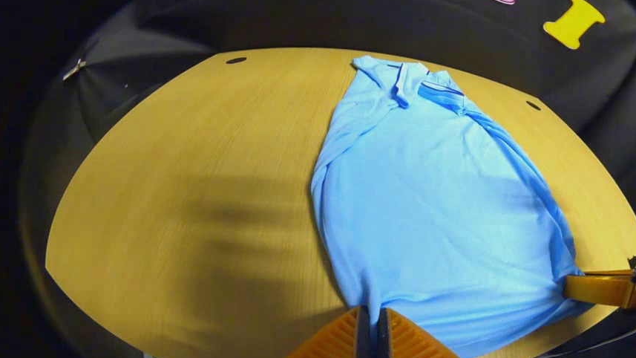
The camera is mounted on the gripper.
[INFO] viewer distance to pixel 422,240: 16.1 cm
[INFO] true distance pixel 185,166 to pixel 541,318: 37.6 cm
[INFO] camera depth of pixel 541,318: 9.0 cm
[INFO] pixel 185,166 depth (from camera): 23.4 cm
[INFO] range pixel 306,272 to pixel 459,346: 11.9 cm
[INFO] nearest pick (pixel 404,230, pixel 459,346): pixel 459,346
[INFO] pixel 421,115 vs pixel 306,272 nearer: pixel 306,272
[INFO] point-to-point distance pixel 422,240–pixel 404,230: 1.7 cm
